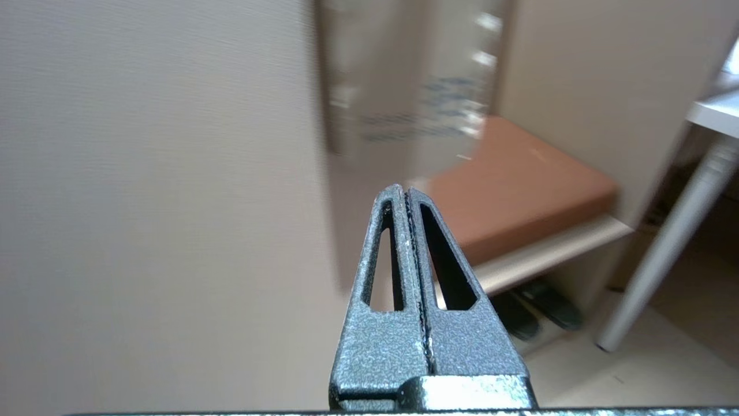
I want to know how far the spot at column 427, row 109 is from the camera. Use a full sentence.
From the lens, the spot at column 427, row 109 is about 226 mm away.
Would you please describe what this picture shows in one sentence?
A closed dark grey gripper is in front of a pale panel and a seat with an orange-brown cushion, with clear plastic packaging behind it, dark footwear on the floor below, and a white table leg to the right.
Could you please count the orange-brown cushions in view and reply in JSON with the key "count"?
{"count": 1}
